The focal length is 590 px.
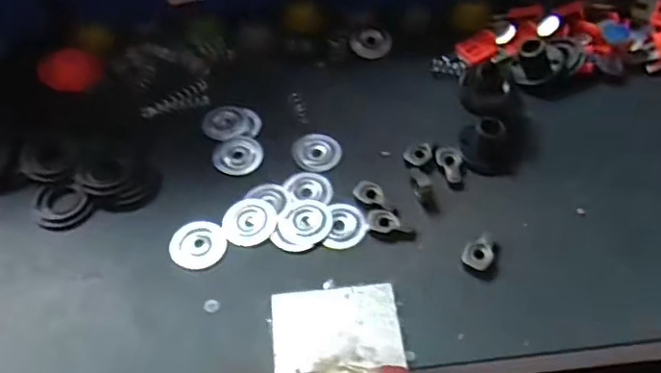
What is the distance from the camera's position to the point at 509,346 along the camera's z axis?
0.35 metres

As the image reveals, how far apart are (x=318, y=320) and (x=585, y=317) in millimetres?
160

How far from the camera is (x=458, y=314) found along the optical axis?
1.178 ft

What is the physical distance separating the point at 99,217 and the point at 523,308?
0.928 feet

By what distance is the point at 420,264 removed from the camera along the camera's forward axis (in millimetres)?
375

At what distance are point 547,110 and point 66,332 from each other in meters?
0.37

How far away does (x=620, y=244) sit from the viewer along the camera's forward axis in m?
0.38

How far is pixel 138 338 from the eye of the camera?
1.153 feet

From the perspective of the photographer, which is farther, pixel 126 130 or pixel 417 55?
pixel 417 55

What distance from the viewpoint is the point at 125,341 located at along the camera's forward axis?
0.35 m

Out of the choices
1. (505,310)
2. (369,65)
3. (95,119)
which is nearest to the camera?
(505,310)

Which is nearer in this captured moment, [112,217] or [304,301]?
[304,301]

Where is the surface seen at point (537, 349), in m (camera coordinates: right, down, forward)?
(0.121, 0.095, 0.345)

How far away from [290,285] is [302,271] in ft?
0.04

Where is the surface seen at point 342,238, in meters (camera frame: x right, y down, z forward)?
(0.008, 0.034, 0.388)

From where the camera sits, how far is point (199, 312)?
360 millimetres

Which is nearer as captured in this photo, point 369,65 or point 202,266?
point 202,266

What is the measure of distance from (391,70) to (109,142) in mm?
228

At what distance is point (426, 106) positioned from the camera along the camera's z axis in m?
0.46

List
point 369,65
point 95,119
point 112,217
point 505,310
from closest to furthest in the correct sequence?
1. point 505,310
2. point 112,217
3. point 95,119
4. point 369,65

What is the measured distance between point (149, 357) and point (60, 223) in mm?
120

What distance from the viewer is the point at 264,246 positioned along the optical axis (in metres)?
0.39

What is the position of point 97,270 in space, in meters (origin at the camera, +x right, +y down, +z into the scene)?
(-0.149, 0.054, 0.379)
